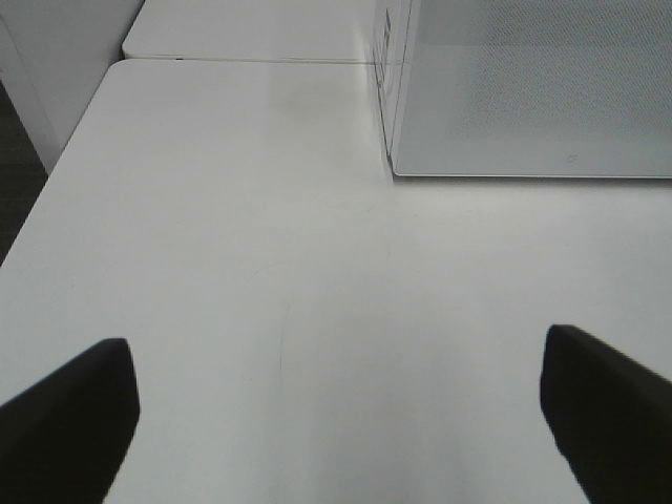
What depth does the camera see the bare table seen at column 263, row 242 at? Use cm. Leave out the unit.
=> 46
what is distance of point column 386, row 195 to the camera
Use cm. Leave out the unit.
=> 50
Let me know the depth of point column 636, row 267. Use cm. Leave out the unit.
=> 45
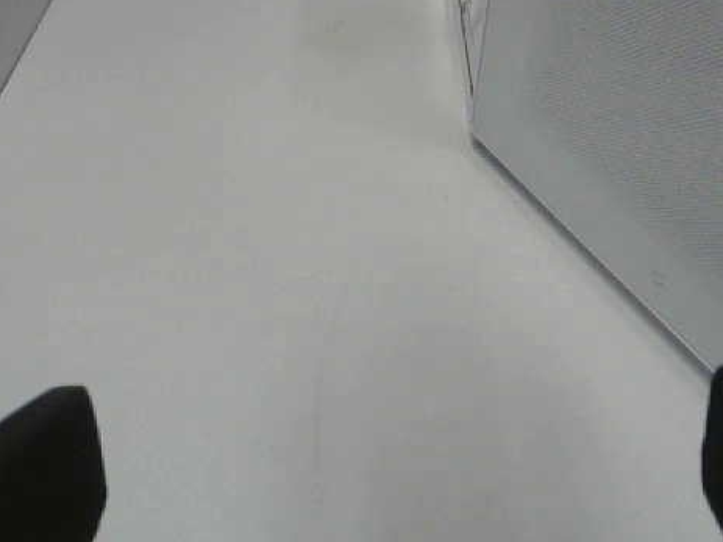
What depth does the camera see the table seen at column 288, row 275 at? Use cm. Leave out the unit.
=> 45
what is distance of point column 245, row 106 to the camera
Use cm. Leave out the unit.
=> 55
Let me know the depth of point column 291, row 338. Use cm. Leave out the unit.
=> 42
